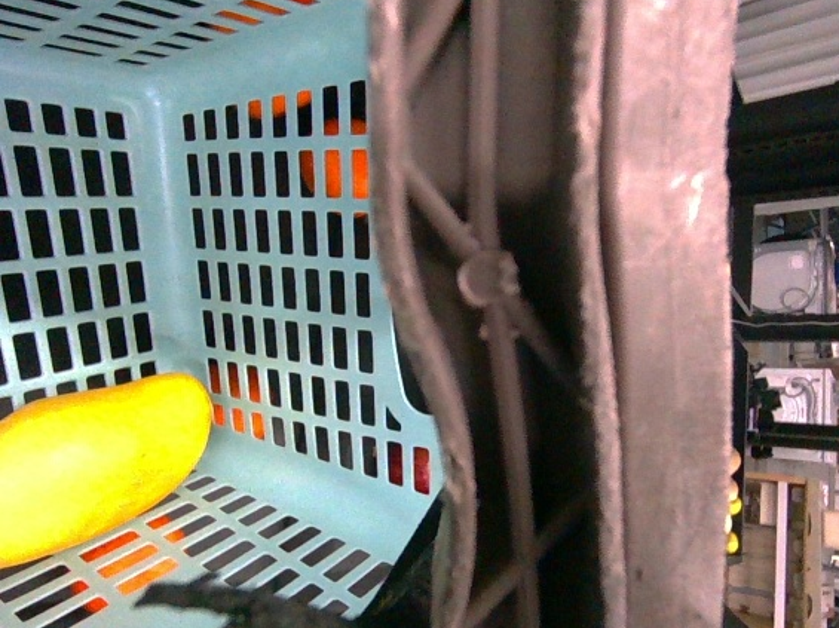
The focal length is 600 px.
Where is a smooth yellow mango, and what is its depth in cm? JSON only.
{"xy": [89, 462], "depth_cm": 25.5}
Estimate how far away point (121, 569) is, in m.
0.257
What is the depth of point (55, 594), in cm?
24.2
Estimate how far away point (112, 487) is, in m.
0.262
